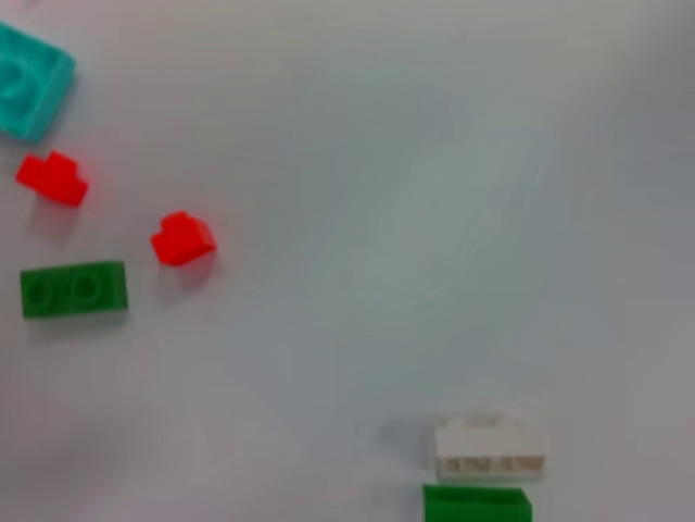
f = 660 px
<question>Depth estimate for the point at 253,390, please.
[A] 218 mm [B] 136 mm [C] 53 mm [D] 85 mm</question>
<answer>A</answer>
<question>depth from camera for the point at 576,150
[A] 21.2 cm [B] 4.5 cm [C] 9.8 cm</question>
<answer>A</answer>
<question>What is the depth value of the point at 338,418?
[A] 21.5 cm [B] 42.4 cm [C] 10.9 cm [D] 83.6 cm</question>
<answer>A</answer>
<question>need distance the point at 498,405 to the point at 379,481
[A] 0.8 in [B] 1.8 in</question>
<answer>B</answer>
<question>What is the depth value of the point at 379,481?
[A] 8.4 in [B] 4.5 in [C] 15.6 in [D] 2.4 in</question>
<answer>A</answer>
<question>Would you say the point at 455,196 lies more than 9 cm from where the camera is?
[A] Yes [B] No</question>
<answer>A</answer>
